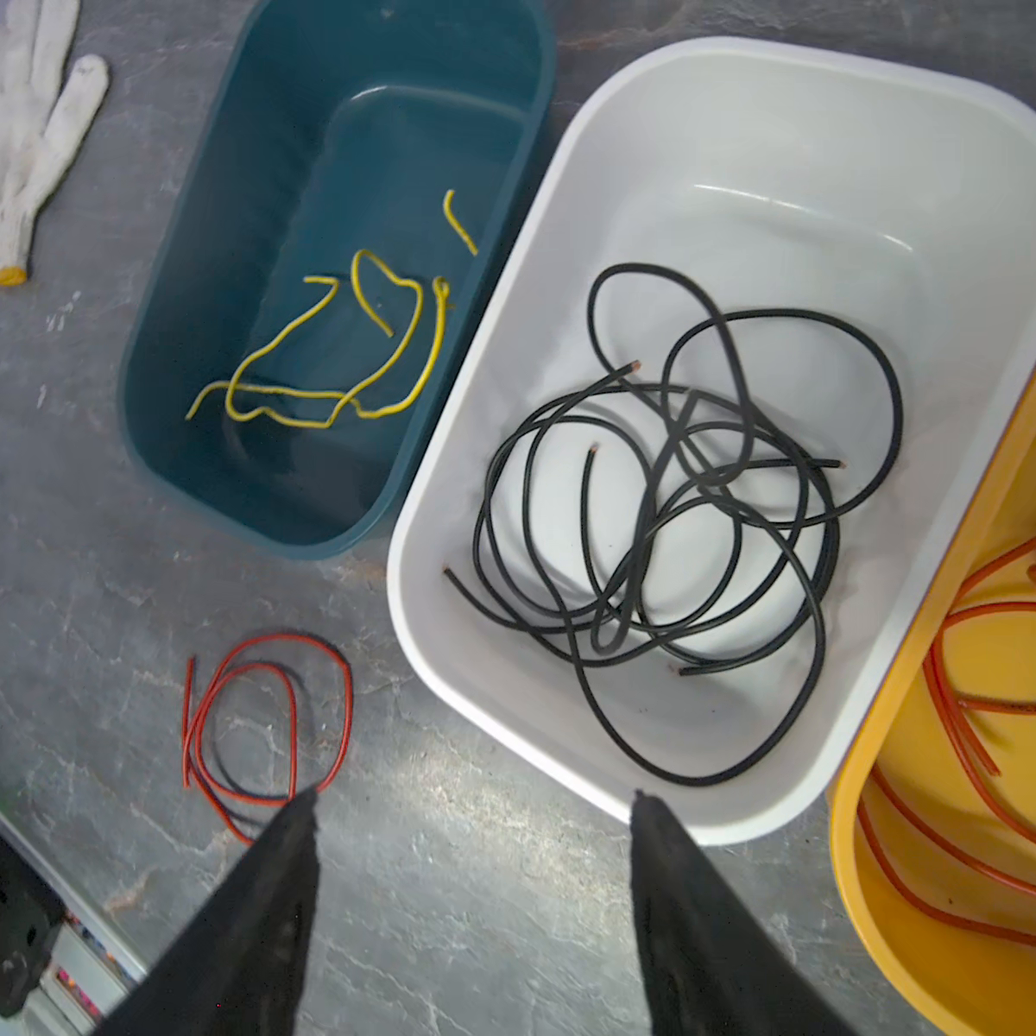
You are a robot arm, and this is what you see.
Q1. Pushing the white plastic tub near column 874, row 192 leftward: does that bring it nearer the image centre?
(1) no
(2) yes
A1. (2) yes

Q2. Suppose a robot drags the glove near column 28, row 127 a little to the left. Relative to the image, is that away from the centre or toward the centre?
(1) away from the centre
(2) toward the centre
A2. (1) away from the centre

